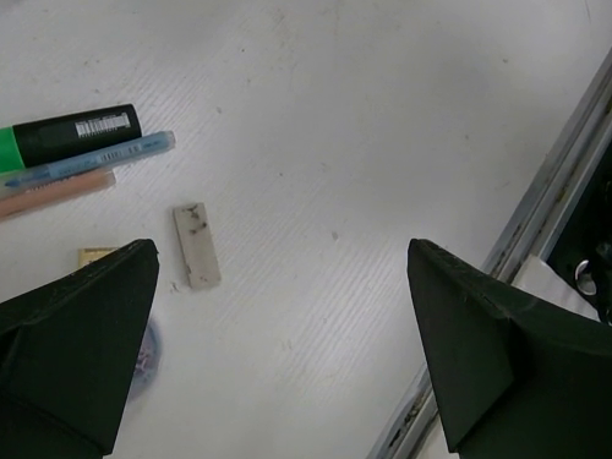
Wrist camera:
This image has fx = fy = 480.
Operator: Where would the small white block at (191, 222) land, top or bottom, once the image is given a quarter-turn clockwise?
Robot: top
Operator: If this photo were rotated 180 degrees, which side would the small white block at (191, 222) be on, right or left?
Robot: right
